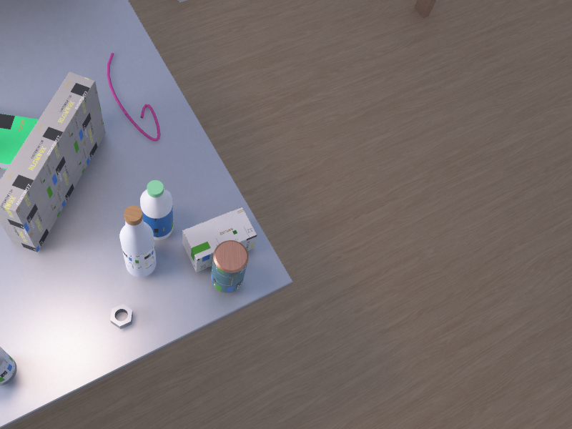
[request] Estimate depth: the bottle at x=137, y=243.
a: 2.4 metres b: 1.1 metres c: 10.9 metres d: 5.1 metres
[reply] b: 1.1 metres
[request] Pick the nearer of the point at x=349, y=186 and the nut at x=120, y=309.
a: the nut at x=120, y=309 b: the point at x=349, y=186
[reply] a: the nut at x=120, y=309
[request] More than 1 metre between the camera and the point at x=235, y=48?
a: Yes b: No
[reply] a: Yes
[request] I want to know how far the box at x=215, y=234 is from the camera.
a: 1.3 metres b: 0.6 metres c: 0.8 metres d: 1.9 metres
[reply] a: 1.3 metres
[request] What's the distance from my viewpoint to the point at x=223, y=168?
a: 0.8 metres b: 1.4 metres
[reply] b: 1.4 metres
